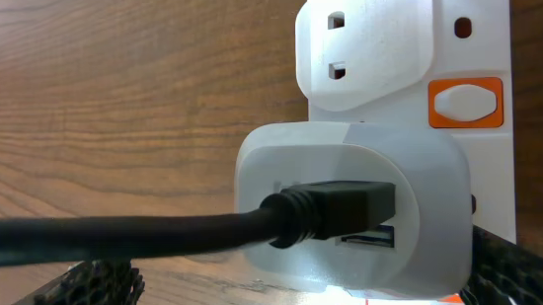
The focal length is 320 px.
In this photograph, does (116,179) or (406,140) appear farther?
(116,179)

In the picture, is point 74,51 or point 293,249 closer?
point 293,249

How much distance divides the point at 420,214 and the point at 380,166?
0.046ft

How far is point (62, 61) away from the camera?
0.840ft

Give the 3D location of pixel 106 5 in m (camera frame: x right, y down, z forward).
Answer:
(-0.118, -0.105, 0.227)

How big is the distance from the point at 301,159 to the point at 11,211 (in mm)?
330

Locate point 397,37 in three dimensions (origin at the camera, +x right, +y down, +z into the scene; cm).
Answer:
(4.1, -3.8, 10.3)

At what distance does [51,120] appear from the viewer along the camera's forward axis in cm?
26.3

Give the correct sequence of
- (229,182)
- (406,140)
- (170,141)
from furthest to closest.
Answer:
(170,141)
(229,182)
(406,140)

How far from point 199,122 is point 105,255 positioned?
149mm

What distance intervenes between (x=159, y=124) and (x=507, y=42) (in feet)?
0.580

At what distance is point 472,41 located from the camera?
0.319 ft

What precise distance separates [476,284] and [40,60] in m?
0.334

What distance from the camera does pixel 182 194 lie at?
7.46 inches

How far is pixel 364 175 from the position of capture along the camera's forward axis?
79 millimetres

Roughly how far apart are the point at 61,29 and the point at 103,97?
83mm

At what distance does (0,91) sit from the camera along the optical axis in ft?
1.022

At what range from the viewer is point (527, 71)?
4.28 inches

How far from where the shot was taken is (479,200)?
0.321 feet

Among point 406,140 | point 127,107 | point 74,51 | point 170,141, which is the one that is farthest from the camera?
point 74,51

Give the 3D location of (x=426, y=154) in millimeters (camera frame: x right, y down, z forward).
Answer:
(38, 0, 77)

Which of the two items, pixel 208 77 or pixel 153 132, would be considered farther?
pixel 153 132

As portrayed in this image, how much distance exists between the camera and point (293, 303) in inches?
6.01
